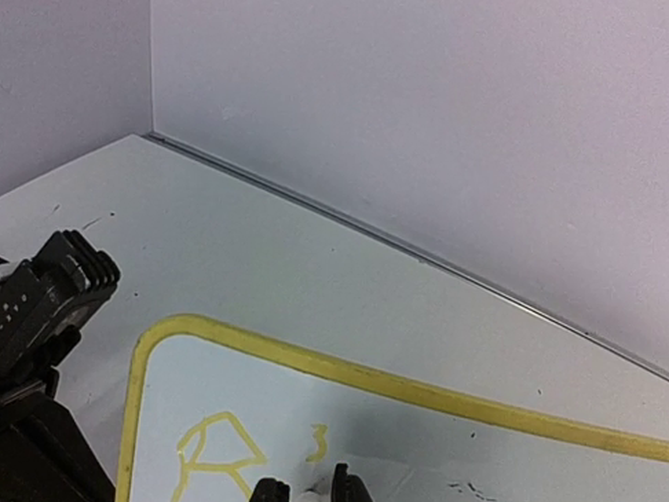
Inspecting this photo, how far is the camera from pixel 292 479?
0.437 feet

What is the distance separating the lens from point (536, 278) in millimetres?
501

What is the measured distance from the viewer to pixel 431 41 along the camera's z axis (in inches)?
17.34

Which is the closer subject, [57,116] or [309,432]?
[309,432]

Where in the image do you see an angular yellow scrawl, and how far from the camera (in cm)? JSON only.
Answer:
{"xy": [216, 458], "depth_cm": 13.6}

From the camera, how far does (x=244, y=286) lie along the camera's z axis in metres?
0.45

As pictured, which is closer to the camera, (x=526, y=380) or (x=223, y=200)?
(x=526, y=380)

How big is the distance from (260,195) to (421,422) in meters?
0.48

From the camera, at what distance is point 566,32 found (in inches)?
14.43

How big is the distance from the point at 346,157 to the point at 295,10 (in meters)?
0.19

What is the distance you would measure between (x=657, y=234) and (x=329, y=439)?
16.87 inches

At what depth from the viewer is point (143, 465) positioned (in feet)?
0.46

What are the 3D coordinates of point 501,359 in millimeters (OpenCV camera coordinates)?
(158, 101, 420)

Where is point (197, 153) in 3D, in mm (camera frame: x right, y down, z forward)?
(-207, -149, 689)

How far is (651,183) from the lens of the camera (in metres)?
0.38

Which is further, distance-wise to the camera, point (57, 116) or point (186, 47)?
point (186, 47)

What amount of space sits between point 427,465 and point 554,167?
39.0 cm

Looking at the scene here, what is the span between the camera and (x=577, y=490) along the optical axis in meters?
0.12
